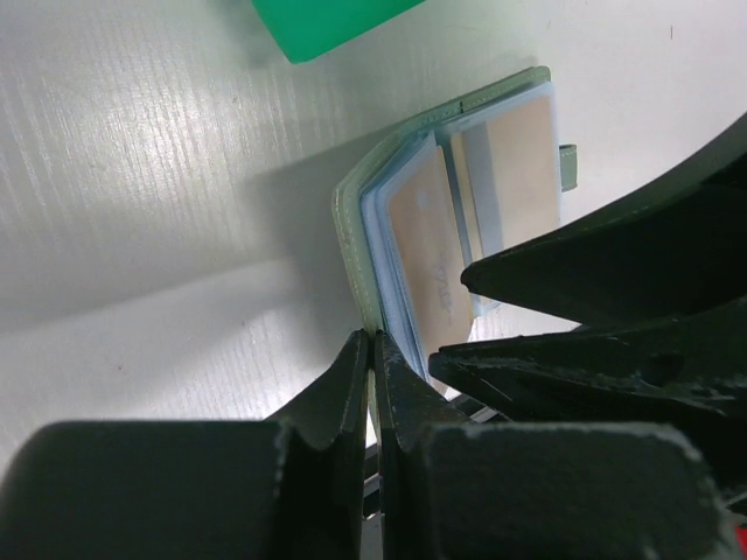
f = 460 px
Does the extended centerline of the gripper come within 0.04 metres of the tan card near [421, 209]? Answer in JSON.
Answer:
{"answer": true}
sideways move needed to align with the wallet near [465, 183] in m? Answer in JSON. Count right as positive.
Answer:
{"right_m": 0.039}
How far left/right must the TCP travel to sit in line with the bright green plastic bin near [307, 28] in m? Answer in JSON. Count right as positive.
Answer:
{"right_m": -0.015}
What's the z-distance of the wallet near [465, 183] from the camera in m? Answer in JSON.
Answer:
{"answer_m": 0.194}
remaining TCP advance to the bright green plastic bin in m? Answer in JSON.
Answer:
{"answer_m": 0.039}
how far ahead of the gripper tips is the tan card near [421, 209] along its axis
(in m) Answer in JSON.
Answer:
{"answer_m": 0.043}
